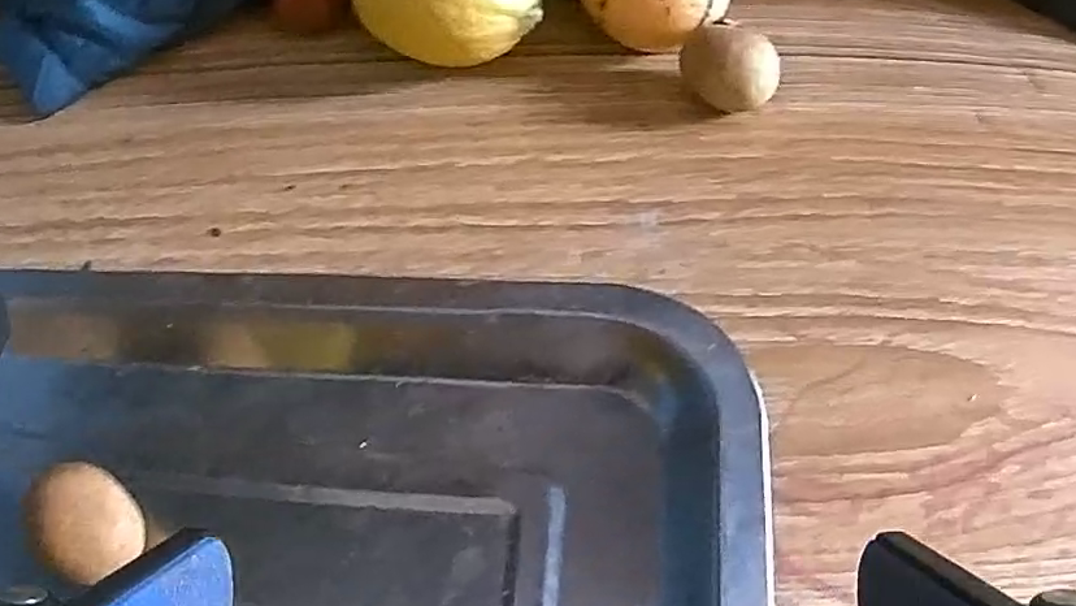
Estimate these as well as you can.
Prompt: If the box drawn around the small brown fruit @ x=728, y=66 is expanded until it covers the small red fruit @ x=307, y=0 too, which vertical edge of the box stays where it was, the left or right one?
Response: right

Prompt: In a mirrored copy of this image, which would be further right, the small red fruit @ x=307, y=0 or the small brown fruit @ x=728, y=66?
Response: the small red fruit

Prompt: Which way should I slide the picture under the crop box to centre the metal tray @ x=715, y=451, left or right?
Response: left

